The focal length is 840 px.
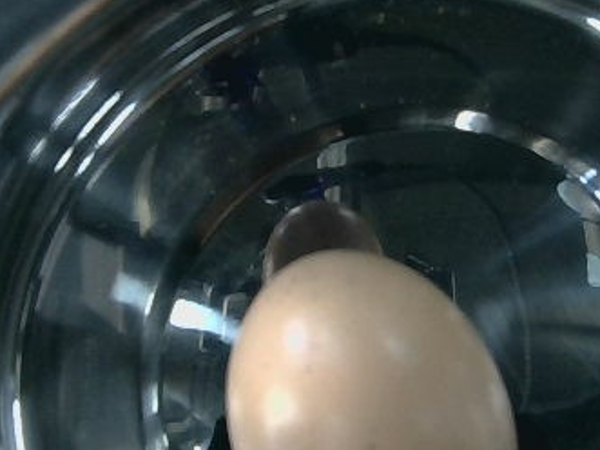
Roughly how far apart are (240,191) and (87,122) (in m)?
0.044

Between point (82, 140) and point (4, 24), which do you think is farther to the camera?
point (82, 140)

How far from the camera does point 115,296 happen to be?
20.7 centimetres

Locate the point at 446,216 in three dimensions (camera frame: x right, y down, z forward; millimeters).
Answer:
(37, -2, 214)

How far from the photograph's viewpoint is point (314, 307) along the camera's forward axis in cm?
13.5

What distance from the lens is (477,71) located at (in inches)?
8.19

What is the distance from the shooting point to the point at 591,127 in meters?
0.214

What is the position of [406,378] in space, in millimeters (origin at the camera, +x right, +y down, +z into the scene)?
(16, 23, 127)

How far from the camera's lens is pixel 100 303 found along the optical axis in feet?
0.676

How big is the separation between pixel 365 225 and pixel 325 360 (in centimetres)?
6.1

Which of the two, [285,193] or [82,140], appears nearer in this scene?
[82,140]

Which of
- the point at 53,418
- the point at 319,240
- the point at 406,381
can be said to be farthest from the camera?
the point at 53,418

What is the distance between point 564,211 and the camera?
0.709ft

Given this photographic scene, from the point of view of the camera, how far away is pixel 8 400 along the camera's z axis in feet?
0.645

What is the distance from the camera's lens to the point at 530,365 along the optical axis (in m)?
0.216

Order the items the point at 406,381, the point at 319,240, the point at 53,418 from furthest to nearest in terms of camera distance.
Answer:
the point at 53,418
the point at 319,240
the point at 406,381

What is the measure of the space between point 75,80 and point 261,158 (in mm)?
57

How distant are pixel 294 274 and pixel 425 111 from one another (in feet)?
0.270

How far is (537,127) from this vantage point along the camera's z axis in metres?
0.214

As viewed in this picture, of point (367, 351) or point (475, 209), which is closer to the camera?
point (367, 351)

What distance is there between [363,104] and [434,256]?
4.3cm

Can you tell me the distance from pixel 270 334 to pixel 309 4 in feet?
0.292

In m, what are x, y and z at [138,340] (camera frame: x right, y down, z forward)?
(-0.039, 0.028, 0.208)
